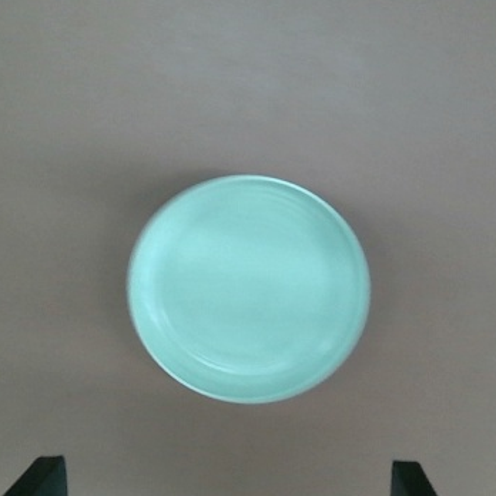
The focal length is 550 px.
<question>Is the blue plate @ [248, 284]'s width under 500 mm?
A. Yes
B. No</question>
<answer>A.</answer>
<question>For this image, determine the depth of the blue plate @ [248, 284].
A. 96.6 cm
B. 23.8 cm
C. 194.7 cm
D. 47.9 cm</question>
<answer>D.</answer>
